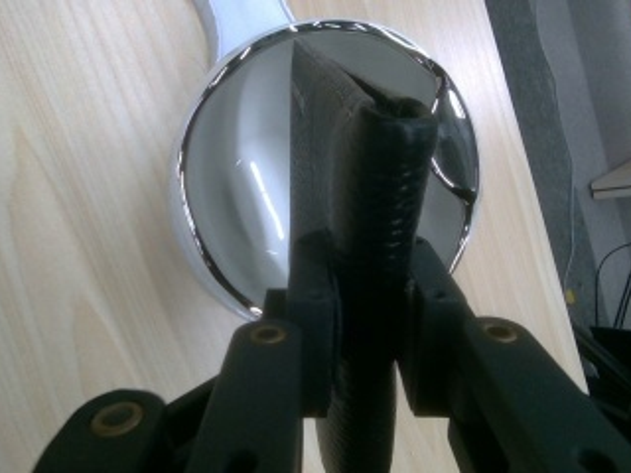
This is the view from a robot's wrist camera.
- Please report the distance between the lens and pixel 420,448. Answer in centimetres.
- 31.5cm.
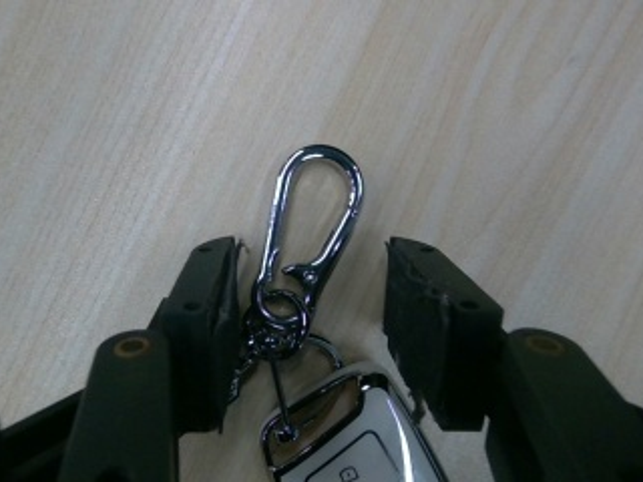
- Please report the distance between the lens and pixel 533,246. Answer in centimetres.
- 11.9cm.
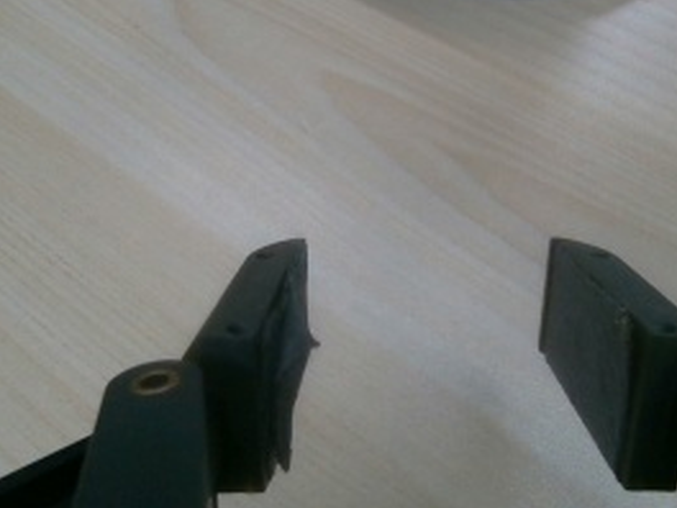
- Please report the distance between the lens and pixel 329,91. Answer in centimetres.
- 18.5cm.
